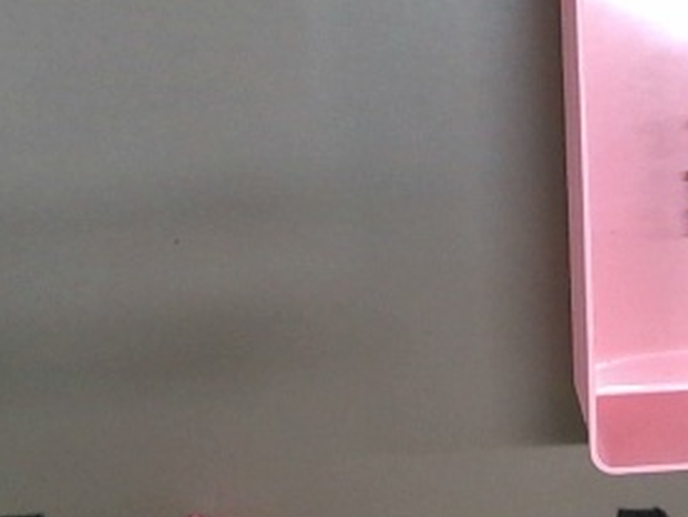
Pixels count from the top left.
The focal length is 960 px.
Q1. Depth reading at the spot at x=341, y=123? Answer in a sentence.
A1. In camera coordinates, the spot at x=341, y=123 has a depth of 24.9 inches.

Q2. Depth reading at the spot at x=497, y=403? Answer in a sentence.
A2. In camera coordinates, the spot at x=497, y=403 has a depth of 26.4 inches.

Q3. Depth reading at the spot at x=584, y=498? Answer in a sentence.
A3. In camera coordinates, the spot at x=584, y=498 has a depth of 26.9 inches.

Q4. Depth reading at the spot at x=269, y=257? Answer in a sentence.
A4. In camera coordinates, the spot at x=269, y=257 has a depth of 25.8 inches.

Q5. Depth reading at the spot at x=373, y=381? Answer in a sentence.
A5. In camera coordinates, the spot at x=373, y=381 has a depth of 26.4 inches.

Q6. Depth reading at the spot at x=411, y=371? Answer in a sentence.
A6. In camera coordinates, the spot at x=411, y=371 has a depth of 26.3 inches.

